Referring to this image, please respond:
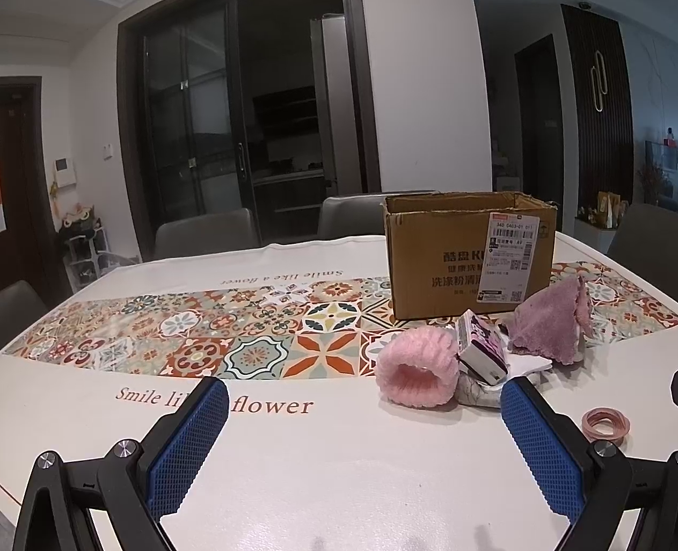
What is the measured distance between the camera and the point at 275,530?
18.5 cm

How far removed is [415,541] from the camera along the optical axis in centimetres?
16.5

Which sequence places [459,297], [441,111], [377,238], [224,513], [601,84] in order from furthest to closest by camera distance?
[601,84], [441,111], [377,238], [459,297], [224,513]

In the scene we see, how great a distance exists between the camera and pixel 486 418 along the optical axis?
0.852 ft

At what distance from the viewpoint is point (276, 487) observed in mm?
224

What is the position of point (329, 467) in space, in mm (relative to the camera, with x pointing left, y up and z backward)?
(10, -157, -239)

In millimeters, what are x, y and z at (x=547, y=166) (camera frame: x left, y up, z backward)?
(-2046, 1112, -2674)

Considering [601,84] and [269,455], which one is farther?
[601,84]

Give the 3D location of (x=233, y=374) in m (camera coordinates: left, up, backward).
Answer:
(0.131, -0.119, -0.379)

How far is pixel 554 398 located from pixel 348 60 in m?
1.775

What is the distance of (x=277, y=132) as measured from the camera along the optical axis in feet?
11.739

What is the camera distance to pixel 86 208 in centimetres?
176.0

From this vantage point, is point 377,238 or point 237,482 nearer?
point 237,482

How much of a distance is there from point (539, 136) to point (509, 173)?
756mm

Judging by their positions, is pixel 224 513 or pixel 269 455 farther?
pixel 269 455

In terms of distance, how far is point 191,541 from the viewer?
17.1cm

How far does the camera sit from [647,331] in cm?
30.4

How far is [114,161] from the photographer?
168.4 centimetres

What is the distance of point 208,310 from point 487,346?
47.3 centimetres

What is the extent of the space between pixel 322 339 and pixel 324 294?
14.5cm

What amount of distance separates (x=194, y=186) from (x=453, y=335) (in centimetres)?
192.1

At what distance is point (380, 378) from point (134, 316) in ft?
1.784

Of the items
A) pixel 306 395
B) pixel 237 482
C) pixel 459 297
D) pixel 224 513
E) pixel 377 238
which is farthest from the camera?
pixel 377 238
